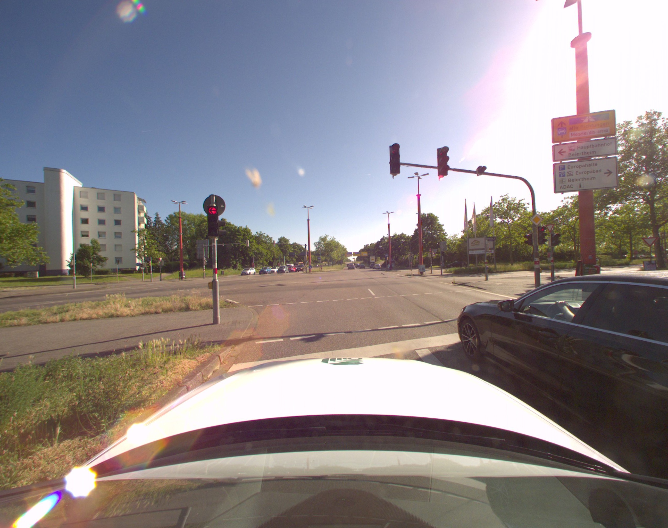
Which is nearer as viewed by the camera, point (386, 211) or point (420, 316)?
point (420, 316)

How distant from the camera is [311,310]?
8745 mm

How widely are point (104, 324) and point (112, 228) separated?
64968 mm

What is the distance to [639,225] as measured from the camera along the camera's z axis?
2319cm

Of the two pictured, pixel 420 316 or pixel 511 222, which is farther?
pixel 511 222

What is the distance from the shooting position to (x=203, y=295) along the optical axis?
387 inches

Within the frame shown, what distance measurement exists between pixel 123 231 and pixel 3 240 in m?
20.2

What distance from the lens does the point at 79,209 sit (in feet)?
172

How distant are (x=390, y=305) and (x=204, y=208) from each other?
6.86 meters

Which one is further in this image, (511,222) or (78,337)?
(511,222)

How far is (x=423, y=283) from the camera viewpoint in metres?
18.2

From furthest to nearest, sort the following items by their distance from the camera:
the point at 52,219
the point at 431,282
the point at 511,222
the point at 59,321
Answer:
1. the point at 52,219
2. the point at 511,222
3. the point at 431,282
4. the point at 59,321

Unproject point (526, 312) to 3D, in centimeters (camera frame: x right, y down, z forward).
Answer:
(213, 56, 283)

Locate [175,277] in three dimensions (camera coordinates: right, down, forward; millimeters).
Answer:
(-31587, 2758, 48380)

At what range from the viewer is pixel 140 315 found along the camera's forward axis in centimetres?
865

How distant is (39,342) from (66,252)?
2488 inches

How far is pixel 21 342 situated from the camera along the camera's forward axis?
558 centimetres

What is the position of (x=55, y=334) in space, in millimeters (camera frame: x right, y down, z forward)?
(-7118, 1792, 6287)

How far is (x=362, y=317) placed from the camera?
285 inches

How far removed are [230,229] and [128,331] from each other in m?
63.5

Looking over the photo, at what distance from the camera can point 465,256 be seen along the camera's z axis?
66.2 m

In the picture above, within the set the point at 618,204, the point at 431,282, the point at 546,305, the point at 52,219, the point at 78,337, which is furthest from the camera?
the point at 52,219

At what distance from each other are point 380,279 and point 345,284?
5.81 m
